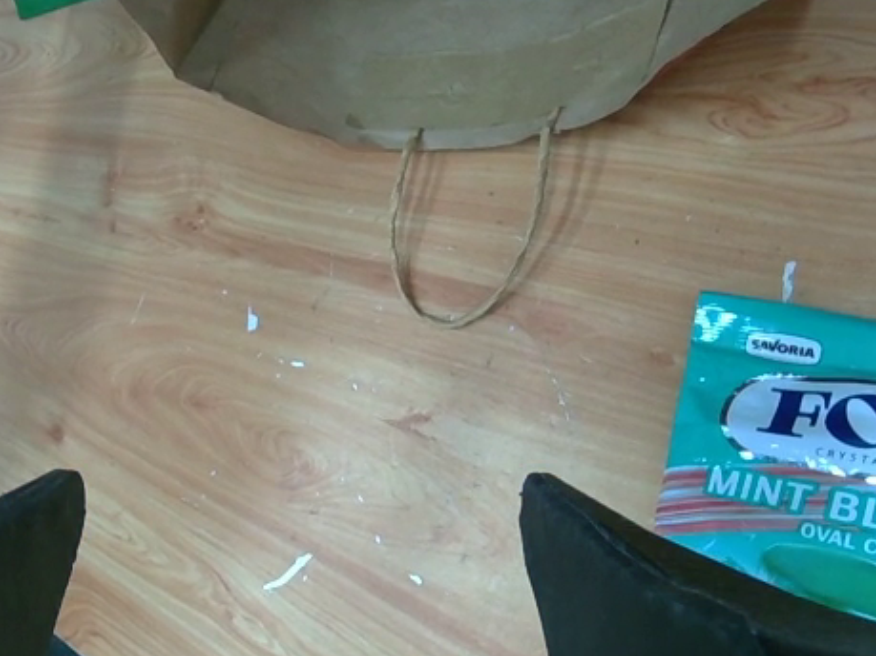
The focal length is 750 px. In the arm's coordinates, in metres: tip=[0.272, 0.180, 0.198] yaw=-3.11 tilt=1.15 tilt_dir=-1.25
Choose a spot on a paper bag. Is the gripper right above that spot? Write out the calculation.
Paper bag: pixel (464, 44)
Where the gripper would land: (561, 517)
Error right in the picture ≈ -0.029 m
Error up in the picture ≈ 0.225 m
Picture right, in the arm's axes = (cos(yaw), sin(yaw)) = (cos(-3.11), sin(-3.11)) = (-1.000, -0.032)
Picture up, in the arm's axes = (-sin(yaw), cos(yaw)) = (0.032, -1.000)
Move = error right × picture right + error up × picture up = -0.029 × (-1.000, -0.032) + 0.225 × (0.032, -1.000) = (0.036, -0.224) m
Goal = tip + move = (0.272, 0.180) + (0.036, -0.224) = (0.308, -0.044) m
Length of the move = √(0.036² + (-0.224)²) = 0.227 m
Lined up (within 0.02 m)? 0.227 ≥ 0.02, so no
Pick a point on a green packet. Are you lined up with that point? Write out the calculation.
Green packet: pixel (804, 479)
Where the gripper would land: (561, 517)
Error right in the picture ≈ 0.086 m
Error up in the picture ≈ 0.009 m
Picture right, in the arm's axes = (cos(yaw), sin(yaw)) = (cos(-3.11), sin(-3.11)) = (-1.000, -0.032)
Picture up, in the arm's axes = (-sin(yaw), cos(yaw)) = (0.032, -1.000)
Move = error right × picture right + error up × picture up = 0.086 × (-1.000, -0.032) + 0.009 × (0.032, -1.000) = (-0.086, -0.012) m
Goal = tip + move = (0.272, 0.180) + (-0.086, -0.012) = (0.186, 0.168) m
Length of the move = √((-0.086)² + (-0.012)²) = 0.087 m
Lined up (within 0.02 m)? 0.087 ≥ 0.02, so no
